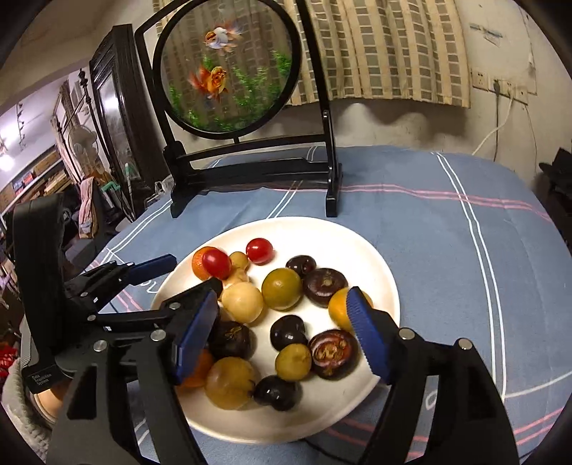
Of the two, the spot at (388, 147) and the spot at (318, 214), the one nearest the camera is the spot at (318, 214).
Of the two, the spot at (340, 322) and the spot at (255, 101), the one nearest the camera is the spot at (340, 322).
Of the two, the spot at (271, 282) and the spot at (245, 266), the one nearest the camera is the spot at (271, 282).
